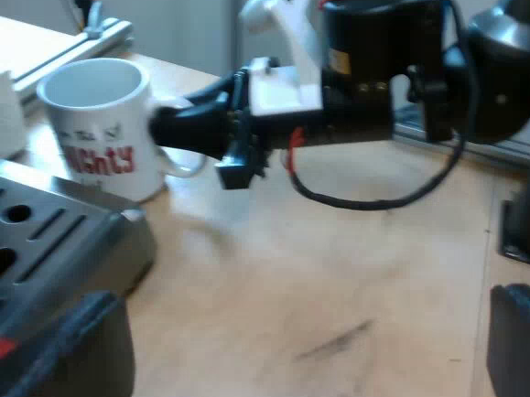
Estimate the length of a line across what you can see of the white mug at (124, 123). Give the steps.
True size ≈ 11.8 cm
Opposite edges: (97, 59), (154, 194)
Apparent size = √((154 - 97)² + (194 - 59)²) = 147 px
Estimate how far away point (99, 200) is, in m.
0.386
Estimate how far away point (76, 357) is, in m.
0.094
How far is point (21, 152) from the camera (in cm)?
50.8
